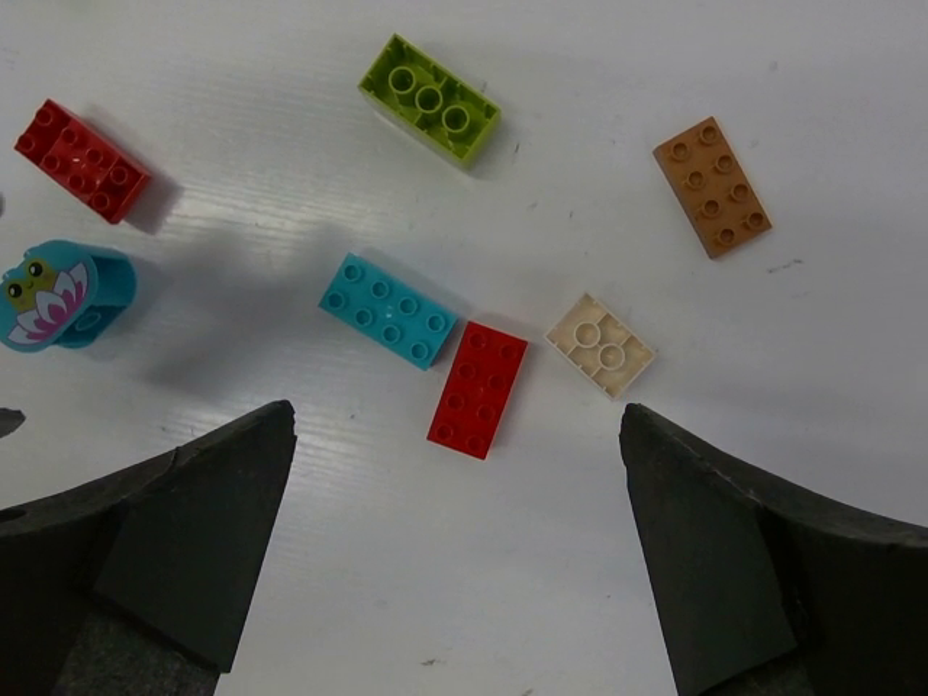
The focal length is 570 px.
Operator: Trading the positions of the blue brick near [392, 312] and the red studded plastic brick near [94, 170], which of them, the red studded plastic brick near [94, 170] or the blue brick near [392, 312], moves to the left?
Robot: the blue brick
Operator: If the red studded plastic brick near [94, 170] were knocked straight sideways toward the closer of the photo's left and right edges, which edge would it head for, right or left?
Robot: left
